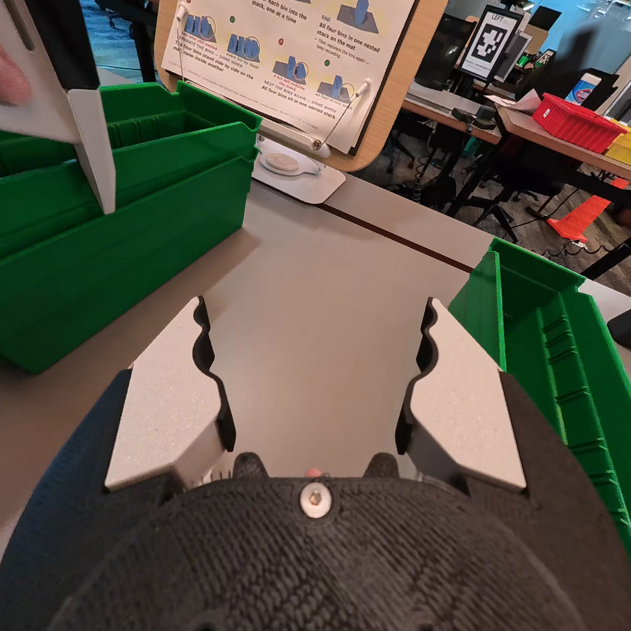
Along the camera's viewing axis, the point at <592, 190> is 51.4 inches out.
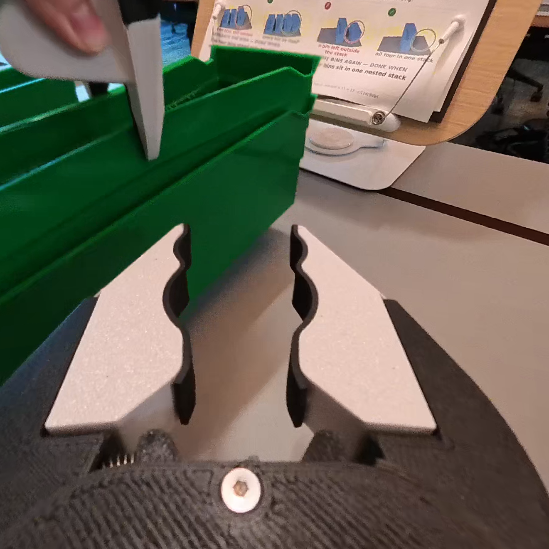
Along the camera's viewing axis, the point at <202, 547> is 1.8 inches out.
